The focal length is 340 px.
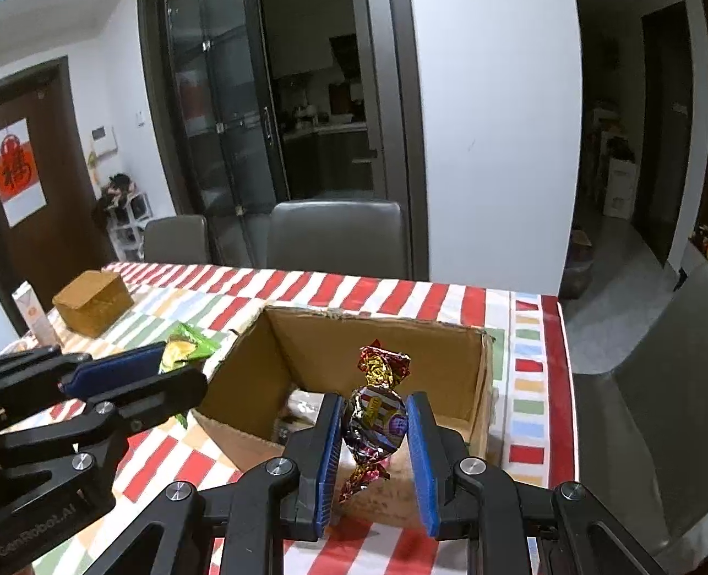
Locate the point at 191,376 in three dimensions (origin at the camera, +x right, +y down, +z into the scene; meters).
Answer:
(-0.066, 0.035, 0.123)

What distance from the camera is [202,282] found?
0.776 m

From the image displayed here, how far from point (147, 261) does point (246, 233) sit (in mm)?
1004

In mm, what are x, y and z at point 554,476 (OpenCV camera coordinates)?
(215, 201, 277)

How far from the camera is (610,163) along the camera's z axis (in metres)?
2.318

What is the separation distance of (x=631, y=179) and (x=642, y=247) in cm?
74.1

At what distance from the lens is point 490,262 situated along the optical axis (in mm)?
1357

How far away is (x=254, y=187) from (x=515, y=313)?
63.62 inches

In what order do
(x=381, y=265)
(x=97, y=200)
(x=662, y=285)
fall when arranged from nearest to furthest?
(x=381, y=265)
(x=662, y=285)
(x=97, y=200)

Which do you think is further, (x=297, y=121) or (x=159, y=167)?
(x=297, y=121)

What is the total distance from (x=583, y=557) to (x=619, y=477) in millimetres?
673

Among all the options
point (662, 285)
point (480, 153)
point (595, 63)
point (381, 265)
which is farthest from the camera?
point (595, 63)

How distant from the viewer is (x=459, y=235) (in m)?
1.356

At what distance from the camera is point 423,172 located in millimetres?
1268

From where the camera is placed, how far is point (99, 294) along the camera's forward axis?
64.5 cm

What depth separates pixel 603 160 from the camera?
8.174 ft

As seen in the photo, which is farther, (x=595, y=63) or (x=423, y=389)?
(x=595, y=63)

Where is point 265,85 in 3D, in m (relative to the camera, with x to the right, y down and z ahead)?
(-0.430, -0.964, 1.374)

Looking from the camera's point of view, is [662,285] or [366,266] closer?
[366,266]

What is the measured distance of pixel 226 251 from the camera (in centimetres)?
212.7

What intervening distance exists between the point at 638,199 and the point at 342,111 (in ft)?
10.608

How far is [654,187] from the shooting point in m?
1.966

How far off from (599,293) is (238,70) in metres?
2.358
